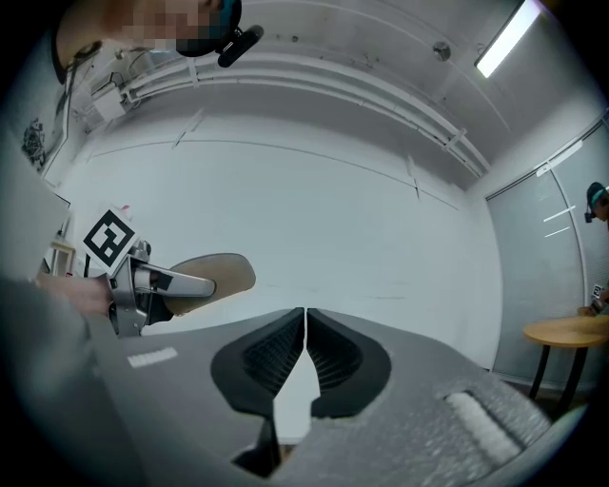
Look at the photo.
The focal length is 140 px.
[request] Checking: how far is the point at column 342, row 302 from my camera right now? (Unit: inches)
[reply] The point at column 342, row 302 is at a depth of 32 in.
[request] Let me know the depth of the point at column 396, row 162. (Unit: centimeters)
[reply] The distance between the lens and the point at column 396, row 162 is 127 cm.
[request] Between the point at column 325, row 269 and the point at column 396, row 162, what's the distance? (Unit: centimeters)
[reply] Between the point at column 325, row 269 and the point at column 396, row 162, the distance is 138 cm.
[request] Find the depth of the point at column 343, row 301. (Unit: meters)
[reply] Looking through the camera, the point at column 343, row 301 is about 0.82 m away.
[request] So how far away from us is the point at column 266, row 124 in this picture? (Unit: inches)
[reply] The point at column 266, row 124 appears at a camera distance of 44 in.
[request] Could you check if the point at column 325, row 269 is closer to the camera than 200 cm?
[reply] Yes
